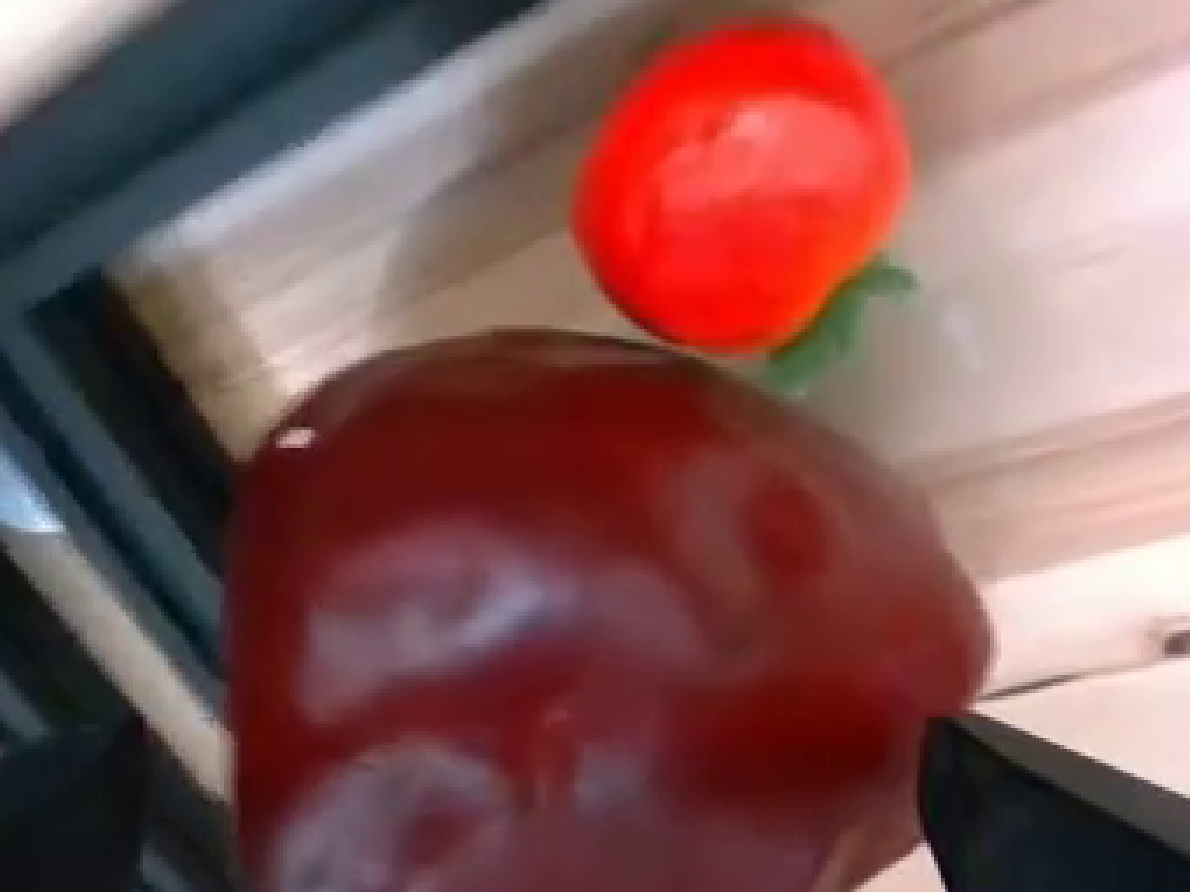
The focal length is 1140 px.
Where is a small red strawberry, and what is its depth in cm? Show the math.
Location: (740, 176)
Endpoints: (635, 78), (862, 306)
Span in the image = sqrt((862 - 635)^2 + (306 - 78)^2) = 322 px
True span ≈ 3.3 cm
Depth = focal length * true span / span in the image = 1140 * 3.3 / 322 = 11.7 cm
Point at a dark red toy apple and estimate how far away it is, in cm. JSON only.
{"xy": [586, 722], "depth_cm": 10.2}
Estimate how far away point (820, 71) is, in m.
0.105
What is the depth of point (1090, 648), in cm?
15.6
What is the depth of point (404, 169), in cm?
14.3
